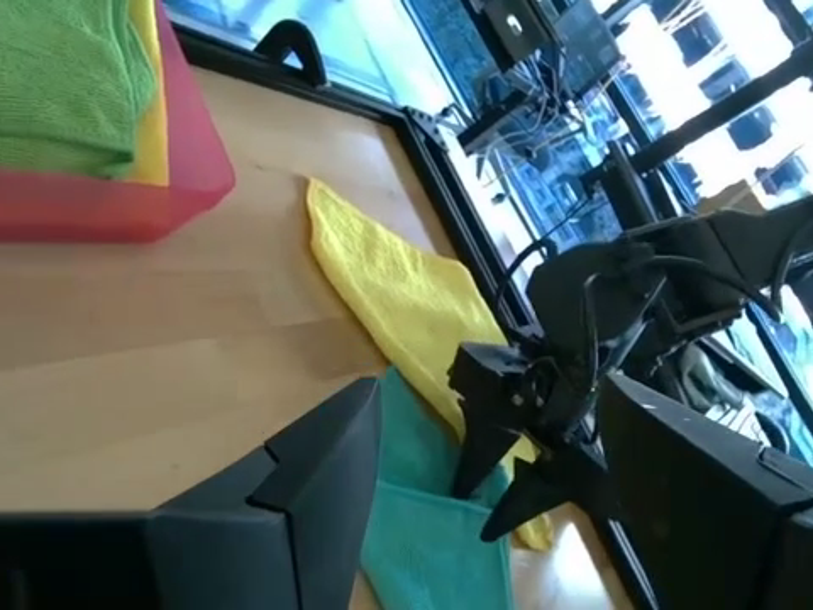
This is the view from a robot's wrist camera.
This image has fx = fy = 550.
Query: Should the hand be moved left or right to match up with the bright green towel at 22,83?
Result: left
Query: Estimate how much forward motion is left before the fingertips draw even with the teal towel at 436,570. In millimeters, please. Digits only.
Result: 206
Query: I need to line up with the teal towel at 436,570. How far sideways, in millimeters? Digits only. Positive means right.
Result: -8
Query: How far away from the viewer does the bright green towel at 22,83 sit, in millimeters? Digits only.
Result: 252
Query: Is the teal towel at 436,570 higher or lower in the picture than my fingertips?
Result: lower
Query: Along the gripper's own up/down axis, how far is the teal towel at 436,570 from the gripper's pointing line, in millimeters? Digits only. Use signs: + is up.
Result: -251
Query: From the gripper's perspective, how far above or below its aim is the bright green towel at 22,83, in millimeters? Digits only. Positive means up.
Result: +68
